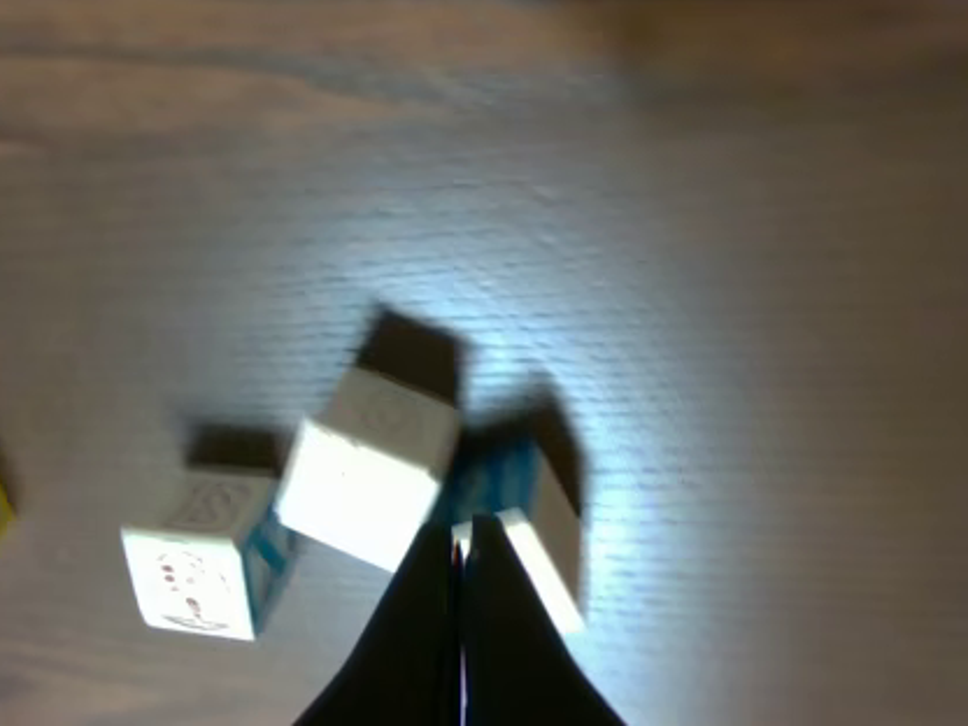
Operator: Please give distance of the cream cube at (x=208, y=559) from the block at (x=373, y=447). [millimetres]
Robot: 55
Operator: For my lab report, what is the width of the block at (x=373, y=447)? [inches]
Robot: 1.3
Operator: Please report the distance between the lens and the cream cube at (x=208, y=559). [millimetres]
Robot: 180
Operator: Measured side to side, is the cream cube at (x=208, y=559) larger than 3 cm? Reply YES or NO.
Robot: YES
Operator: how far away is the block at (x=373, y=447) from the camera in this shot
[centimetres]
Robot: 15.9
